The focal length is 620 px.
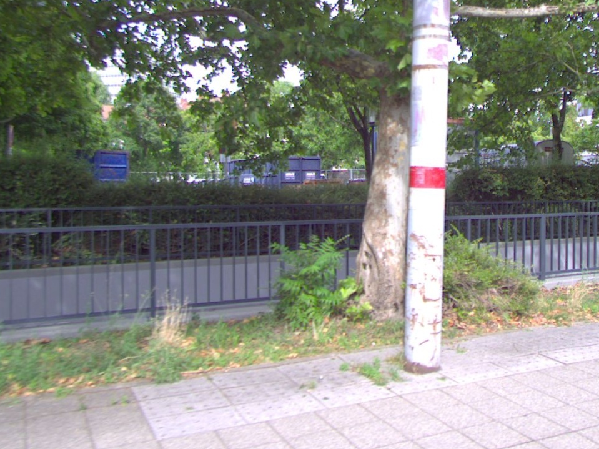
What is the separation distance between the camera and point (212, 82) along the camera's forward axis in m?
12.8

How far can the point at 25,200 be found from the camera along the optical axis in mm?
10821

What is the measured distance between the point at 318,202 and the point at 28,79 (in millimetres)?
8796

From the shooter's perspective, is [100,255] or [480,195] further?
[480,195]

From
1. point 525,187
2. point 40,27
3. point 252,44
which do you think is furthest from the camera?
point 525,187

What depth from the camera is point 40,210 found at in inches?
427

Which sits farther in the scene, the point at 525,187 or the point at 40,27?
the point at 525,187

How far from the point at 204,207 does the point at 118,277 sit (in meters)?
2.03

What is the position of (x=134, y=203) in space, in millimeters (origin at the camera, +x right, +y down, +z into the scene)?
(-2903, -369, 11465)

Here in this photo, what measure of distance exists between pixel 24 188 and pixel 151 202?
2.03 m

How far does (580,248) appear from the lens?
1437 cm

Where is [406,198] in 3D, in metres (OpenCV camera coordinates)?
(2.44, -0.57, 13.85)

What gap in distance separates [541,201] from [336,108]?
727 cm

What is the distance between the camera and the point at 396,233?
43.8 feet

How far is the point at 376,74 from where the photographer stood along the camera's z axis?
6335mm

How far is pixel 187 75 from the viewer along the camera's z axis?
1183 centimetres

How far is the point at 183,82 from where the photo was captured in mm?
13044

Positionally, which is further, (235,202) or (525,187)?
(525,187)

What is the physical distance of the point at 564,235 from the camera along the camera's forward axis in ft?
46.7

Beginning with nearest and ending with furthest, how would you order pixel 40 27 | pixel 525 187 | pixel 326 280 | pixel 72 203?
pixel 326 280 → pixel 40 27 → pixel 72 203 → pixel 525 187

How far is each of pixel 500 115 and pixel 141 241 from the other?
28.7 ft

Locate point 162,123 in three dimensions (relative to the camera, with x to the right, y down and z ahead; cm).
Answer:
(-279, -200, 1305)

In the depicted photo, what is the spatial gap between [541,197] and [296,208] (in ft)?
20.9
